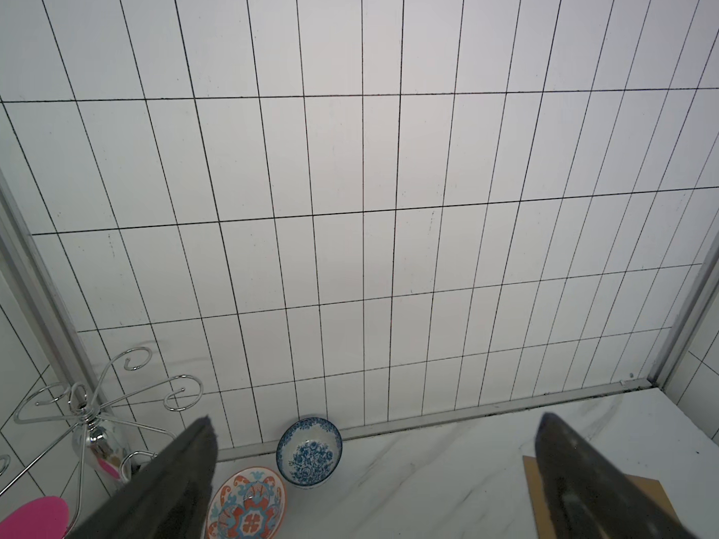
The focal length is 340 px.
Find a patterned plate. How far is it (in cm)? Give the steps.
Pixel: (309, 446)
Opposite edges: (284, 434), (334, 468)
Span in the image = √((334 − 284)² + (468 − 434)²) = 60 px
True span ≈ 11.0 cm
Distance from the camera = focal length × true span / span in the image = 340 × 11.0 / 60 = 62.3 cm
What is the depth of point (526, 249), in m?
0.60
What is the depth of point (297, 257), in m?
0.54
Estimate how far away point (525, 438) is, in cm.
68.7
